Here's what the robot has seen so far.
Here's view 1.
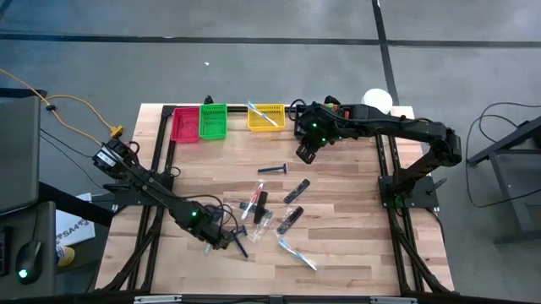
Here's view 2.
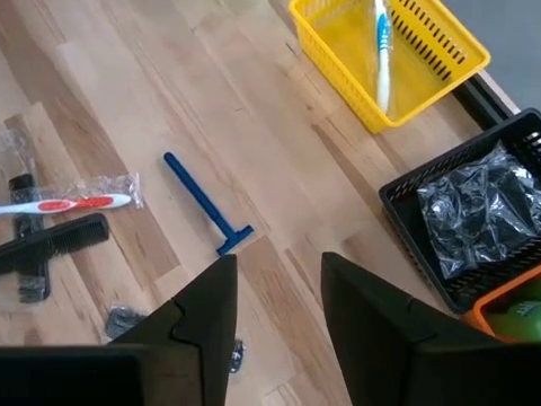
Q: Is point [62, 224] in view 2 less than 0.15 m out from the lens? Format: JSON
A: {"value": false}
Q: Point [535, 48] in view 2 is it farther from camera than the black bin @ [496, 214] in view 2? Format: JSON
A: {"value": true}
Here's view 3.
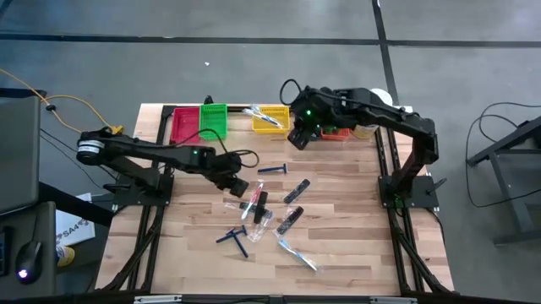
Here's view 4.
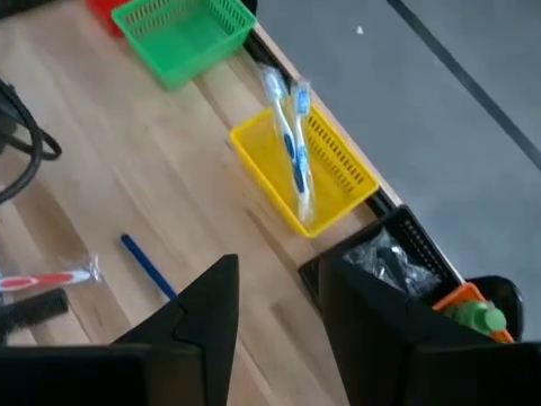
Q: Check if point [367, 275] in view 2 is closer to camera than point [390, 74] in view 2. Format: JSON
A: {"value": true}
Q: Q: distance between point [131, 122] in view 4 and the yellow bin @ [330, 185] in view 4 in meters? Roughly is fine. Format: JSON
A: {"value_m": 0.27}
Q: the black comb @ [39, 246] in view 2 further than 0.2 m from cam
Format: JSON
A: {"value": true}
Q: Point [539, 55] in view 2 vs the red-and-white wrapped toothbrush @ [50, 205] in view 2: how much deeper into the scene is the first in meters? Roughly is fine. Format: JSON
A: {"value_m": 1.00}
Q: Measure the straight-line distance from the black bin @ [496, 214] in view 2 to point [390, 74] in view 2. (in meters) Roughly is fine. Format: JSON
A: {"value_m": 0.16}
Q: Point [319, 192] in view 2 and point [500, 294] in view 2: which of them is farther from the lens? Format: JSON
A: {"value": "point [319, 192] in view 2"}
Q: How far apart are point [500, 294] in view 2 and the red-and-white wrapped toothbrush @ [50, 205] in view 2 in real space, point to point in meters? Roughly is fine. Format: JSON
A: {"value_m": 0.39}
